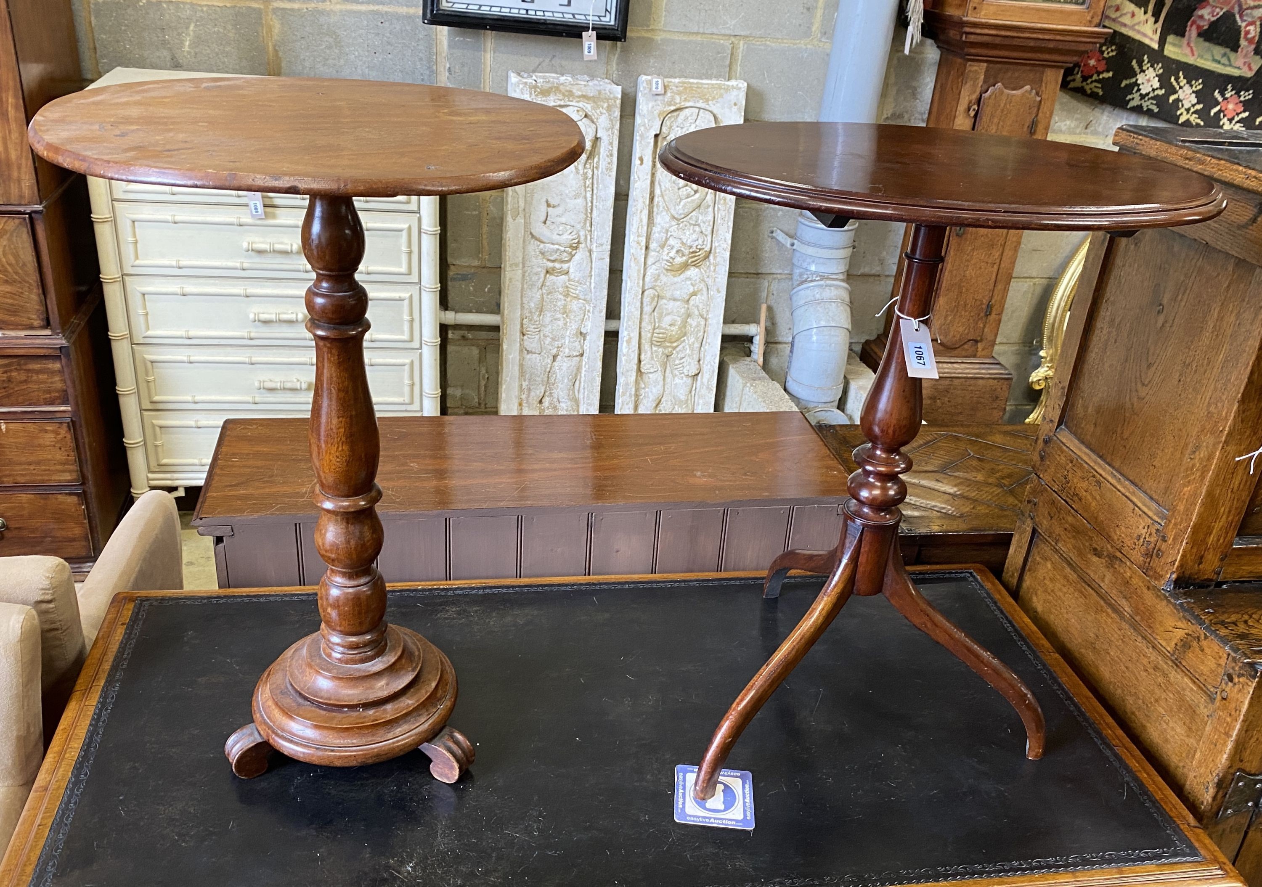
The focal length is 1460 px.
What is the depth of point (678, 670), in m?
1.817
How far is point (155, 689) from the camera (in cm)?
171.9
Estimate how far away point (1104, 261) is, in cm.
183.0
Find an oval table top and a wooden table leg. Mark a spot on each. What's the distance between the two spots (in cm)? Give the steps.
Oval table top: pixel (940, 176), depth ≈ 147.9 cm
Wooden table leg: pixel (356, 641), depth ≈ 160.6 cm
Gap in the image plane ≈ 78.5 cm
Depth gap = 160.6 - 147.9 = 12.7 cm
Distance = √(gap in the image plane² + depth gap²) = √(78.5² + 12.7²) = 79.5 cm
